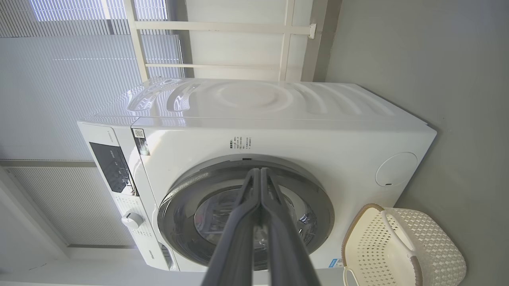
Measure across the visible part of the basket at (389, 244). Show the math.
Actual span ≈ 27.4 cm
Edge pixels: (342, 244), (454, 244)
Apparent span = 454 - 342 = 112 px
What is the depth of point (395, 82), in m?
0.562
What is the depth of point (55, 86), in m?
1.142
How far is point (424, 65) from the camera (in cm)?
46.4
